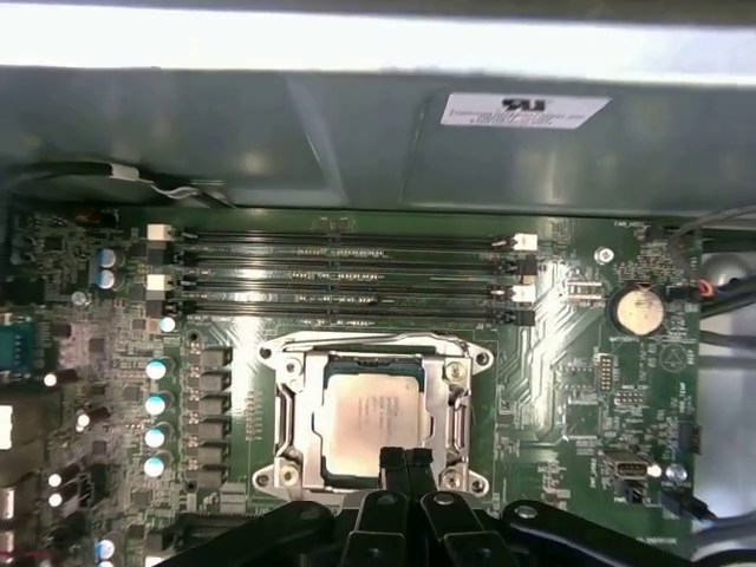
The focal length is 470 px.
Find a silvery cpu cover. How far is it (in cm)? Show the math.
Position in the image: (297, 417)
Edges: (275, 414), (469, 418)
Span in pixels = √((469 − 275)² + (418 − 414)²) = 194 px
True span ≈ 8.2 cm
Distance from the camera = focal length × true span / span in pixels = 470 × 8.2 / 194 = 19.9 cm
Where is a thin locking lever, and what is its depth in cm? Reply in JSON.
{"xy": [380, 338], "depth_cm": 20.2}
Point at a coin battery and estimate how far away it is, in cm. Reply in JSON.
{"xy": [638, 311], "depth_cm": 19.9}
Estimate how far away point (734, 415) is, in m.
0.219
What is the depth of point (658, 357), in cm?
20.5
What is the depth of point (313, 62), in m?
0.055
